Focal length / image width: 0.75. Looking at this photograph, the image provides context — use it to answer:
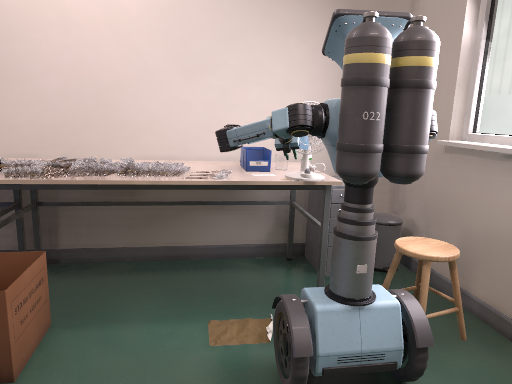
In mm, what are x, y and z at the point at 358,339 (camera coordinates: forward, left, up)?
(1406, -374, -538)

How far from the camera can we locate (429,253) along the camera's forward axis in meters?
1.763

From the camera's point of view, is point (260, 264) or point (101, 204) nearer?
point (101, 204)

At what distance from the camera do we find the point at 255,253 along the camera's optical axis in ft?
9.409

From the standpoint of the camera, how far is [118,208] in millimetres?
2642

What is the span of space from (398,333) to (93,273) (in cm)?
190.2

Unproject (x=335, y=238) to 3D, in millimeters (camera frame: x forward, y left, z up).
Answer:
(1441, -297, -174)

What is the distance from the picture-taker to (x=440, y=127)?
2.432 meters

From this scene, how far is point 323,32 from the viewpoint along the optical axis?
2.646 meters

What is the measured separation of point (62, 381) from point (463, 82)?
255.5cm

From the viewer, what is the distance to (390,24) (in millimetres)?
1314

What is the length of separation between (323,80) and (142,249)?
174.3 cm

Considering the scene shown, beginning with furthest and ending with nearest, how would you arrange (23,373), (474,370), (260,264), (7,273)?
(260,264), (7,273), (474,370), (23,373)

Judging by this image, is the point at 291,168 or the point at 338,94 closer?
the point at 291,168

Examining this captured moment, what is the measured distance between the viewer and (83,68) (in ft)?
7.977

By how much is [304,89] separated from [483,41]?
43.02 inches

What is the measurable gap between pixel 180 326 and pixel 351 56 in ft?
4.827

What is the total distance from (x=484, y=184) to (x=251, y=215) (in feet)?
4.858

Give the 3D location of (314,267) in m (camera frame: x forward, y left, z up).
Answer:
(2.715, -0.412, -0.532)

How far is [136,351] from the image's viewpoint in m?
1.701

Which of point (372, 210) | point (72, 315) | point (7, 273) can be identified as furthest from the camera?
point (72, 315)

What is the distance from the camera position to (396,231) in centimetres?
263.2

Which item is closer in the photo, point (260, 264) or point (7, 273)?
point (7, 273)
